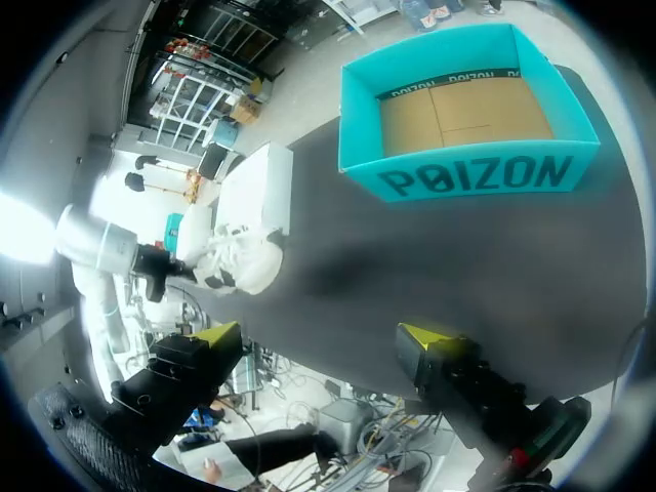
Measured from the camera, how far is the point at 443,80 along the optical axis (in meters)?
0.318

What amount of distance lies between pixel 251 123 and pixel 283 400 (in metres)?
3.714

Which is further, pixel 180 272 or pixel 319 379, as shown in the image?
pixel 319 379

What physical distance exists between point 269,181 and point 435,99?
49.1 centimetres

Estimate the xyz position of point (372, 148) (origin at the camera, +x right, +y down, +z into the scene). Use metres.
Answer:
(0.103, -0.200, 0.397)

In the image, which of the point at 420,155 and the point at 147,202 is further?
the point at 147,202

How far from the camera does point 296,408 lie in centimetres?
154.8

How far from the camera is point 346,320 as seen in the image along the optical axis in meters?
0.461

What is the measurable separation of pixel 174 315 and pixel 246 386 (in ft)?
8.809

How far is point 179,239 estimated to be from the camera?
1.243m

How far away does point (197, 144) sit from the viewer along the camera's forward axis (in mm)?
4085

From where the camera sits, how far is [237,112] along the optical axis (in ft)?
8.598

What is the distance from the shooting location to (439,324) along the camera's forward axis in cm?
32.4

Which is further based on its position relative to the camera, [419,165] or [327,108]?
[327,108]

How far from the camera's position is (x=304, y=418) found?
57.57 inches

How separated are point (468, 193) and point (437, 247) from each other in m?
0.114

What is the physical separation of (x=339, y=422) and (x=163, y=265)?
3.717ft

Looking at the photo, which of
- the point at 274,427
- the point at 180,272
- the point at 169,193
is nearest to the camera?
the point at 180,272

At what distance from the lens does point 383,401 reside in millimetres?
956

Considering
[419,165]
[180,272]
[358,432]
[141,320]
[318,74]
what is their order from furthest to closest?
[318,74]
[141,320]
[358,432]
[180,272]
[419,165]

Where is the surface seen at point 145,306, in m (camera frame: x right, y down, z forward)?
(-3.313, 1.126, 2.955)

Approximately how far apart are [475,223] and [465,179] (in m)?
0.088

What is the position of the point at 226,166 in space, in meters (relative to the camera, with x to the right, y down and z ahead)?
(-0.850, -0.717, 1.706)
